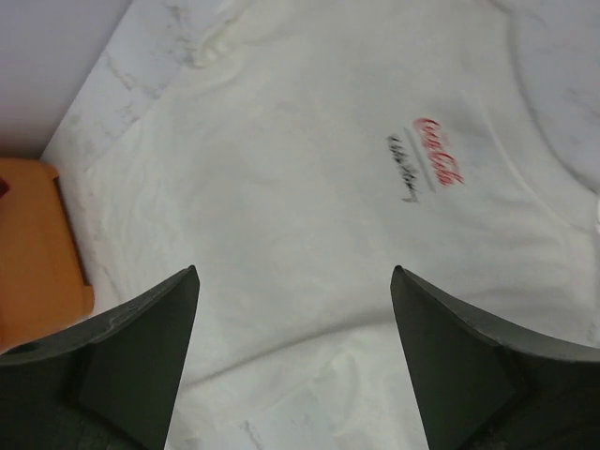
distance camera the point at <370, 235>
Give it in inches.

13.8 in from the camera.

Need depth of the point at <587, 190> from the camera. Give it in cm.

Roughly 24.9 cm from the viewpoint.

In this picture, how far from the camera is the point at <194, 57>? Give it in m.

The camera is 0.463 m from the point at <194, 57>.

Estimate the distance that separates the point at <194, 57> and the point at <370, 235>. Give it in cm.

Somewhere around 32.1 cm.

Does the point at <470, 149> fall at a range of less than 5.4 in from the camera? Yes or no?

no

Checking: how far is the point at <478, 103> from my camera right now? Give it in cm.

About 28.1 cm.

